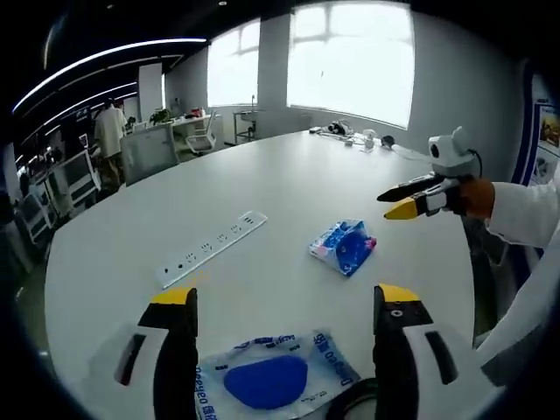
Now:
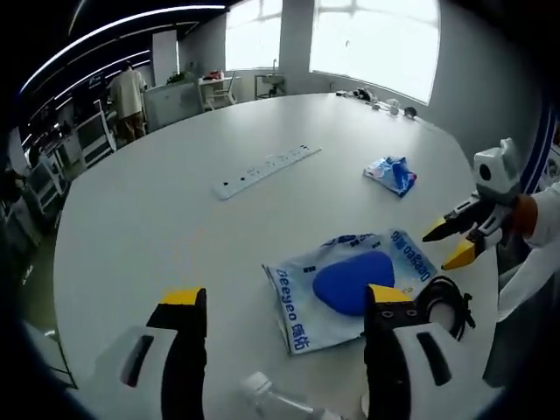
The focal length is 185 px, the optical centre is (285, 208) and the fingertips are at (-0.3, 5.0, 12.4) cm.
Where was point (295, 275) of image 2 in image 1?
[208, 371]
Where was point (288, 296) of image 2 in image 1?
[200, 387]
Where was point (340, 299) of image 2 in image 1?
[250, 396]
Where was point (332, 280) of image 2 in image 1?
[242, 379]
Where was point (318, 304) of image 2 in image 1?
[228, 396]
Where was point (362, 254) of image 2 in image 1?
[277, 357]
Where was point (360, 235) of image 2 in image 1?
[278, 338]
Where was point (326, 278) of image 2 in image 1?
[237, 377]
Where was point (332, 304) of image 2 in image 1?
[241, 399]
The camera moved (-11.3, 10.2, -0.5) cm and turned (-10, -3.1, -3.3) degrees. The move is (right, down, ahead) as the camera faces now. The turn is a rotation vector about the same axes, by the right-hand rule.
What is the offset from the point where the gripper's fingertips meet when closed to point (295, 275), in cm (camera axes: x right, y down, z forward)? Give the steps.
Same point in image 1: (208, 371)
Lens distortion: too large to triangulate
Estimated depth ≈ 19.6 cm
Right of the camera ≈ 1.1 cm
Down from the camera ≈ 7.4 cm
From the fingertips = (right, down, depth) - fingertips = (1.1, 7.4, 19.6) - (-0.3, 5.0, 12.4) = (1.4, 2.4, 7.2) cm
Would closing now pinch that exact spot? no
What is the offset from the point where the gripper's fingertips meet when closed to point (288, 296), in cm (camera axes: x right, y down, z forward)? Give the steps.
Same point in image 1: (200, 387)
Lens distortion: too large to triangulate
Estimated depth ≈ 17.4 cm
Right of the camera ≈ 0.3 cm
Down from the camera ≈ 9.0 cm
From the fingertips = (right, down, depth) - fingertips = (0.3, 9.0, 17.4) - (-0.3, 5.0, 12.4) = (0.6, 4.0, 5.0) cm
Would closing now pinch that exact spot? no
